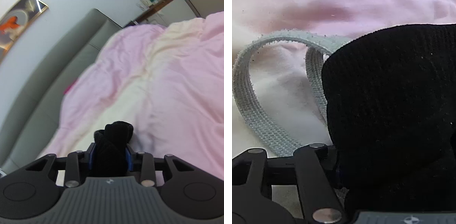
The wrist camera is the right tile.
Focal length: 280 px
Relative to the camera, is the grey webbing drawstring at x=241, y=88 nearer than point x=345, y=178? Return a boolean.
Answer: false
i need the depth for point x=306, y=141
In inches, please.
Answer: about 6 in
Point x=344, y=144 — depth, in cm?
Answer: about 11 cm
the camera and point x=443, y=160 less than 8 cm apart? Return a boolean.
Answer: false
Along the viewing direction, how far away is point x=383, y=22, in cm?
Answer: about 21 cm
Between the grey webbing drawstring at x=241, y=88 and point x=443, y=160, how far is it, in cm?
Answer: about 11 cm
